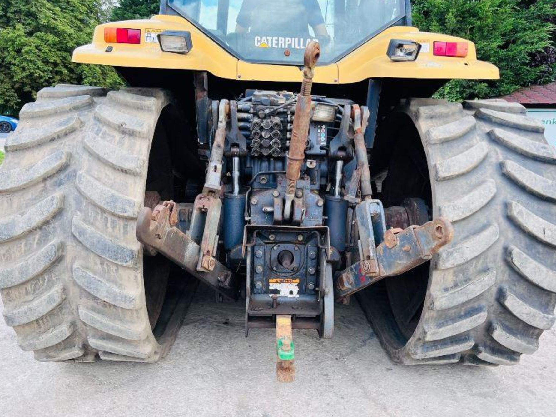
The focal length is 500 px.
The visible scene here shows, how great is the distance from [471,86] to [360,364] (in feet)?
33.5

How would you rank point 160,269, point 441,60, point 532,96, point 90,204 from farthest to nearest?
point 532,96 → point 160,269 → point 441,60 → point 90,204

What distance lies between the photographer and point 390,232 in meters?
2.27

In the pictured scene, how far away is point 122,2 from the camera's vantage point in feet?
74.1

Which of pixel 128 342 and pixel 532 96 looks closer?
pixel 128 342

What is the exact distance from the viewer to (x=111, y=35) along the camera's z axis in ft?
9.20

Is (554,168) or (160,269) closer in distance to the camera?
(554,168)

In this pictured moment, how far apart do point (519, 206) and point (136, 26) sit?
228cm

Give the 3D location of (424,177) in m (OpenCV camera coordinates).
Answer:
(1.09, -0.23, 3.70)

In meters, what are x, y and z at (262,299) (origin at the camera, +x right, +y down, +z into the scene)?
(-0.08, 0.50, 2.77)

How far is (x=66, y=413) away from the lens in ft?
8.47

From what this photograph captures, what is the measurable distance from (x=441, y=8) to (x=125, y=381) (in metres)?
11.2

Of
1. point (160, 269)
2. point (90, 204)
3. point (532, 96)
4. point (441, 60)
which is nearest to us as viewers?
point (90, 204)

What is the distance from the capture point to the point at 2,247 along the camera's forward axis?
2499 millimetres

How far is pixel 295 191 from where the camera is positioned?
8.81 ft

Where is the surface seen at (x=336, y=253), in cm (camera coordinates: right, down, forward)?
(33, 25, 279)

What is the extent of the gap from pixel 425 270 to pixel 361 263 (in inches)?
49.1

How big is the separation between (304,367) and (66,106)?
6.77 feet

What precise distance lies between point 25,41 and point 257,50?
30897 mm

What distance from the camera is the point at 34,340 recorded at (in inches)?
102

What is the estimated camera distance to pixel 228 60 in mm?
3169

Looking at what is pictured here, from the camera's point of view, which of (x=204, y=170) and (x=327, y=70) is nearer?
(x=327, y=70)

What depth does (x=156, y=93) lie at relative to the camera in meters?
2.86
